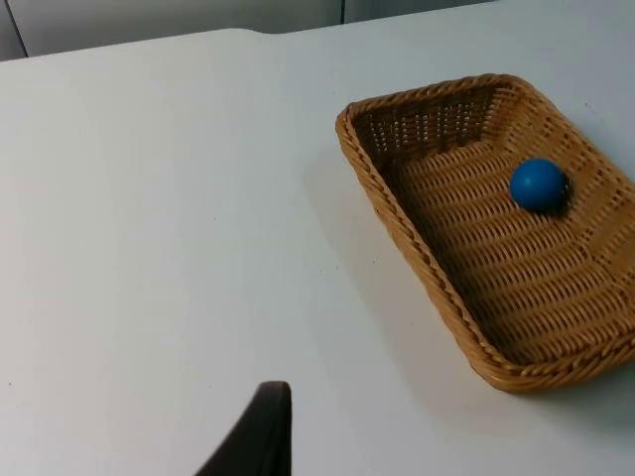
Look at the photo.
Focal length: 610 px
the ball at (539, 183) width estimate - 49 mm
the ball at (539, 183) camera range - 504 mm
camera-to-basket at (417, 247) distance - 434 mm
